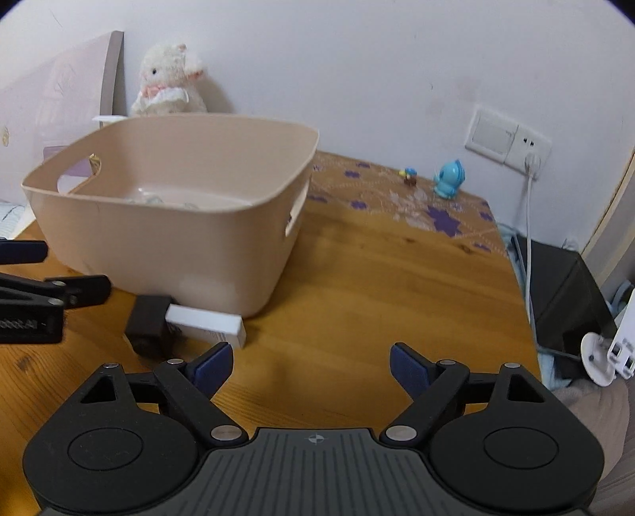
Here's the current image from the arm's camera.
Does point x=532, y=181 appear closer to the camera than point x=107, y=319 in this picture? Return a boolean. false
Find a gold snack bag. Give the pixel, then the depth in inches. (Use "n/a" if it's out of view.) n/a
